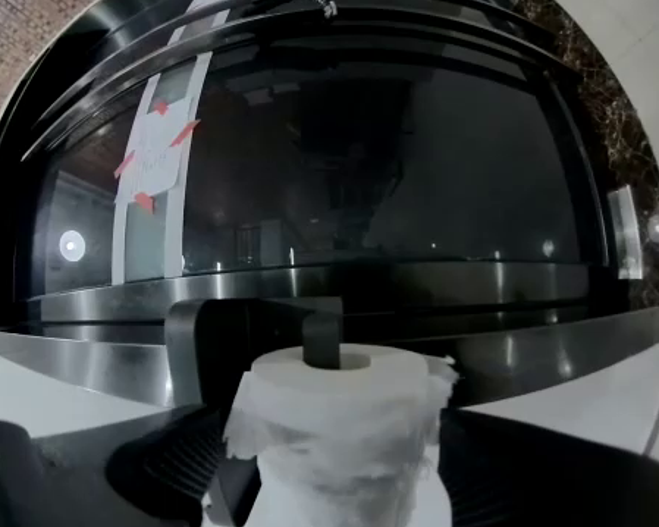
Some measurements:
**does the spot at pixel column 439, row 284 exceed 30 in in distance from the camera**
no

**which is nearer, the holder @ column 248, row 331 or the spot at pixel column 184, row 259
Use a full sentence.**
For the holder @ column 248, row 331 versus the spot at pixel column 184, row 259, closer to the camera is the holder @ column 248, row 331.

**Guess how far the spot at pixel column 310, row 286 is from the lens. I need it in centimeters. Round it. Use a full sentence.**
Measured from the camera, the spot at pixel column 310, row 286 is 41 cm away.

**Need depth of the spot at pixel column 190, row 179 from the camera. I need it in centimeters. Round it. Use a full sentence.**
The camera is separated from the spot at pixel column 190, row 179 by 46 cm.

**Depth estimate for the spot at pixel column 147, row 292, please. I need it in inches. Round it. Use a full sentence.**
The spot at pixel column 147, row 292 is at a depth of 16 in.

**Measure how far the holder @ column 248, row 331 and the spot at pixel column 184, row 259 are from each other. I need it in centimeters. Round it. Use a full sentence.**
As the crow flies, the holder @ column 248, row 331 to the spot at pixel column 184, row 259 is 35 cm.

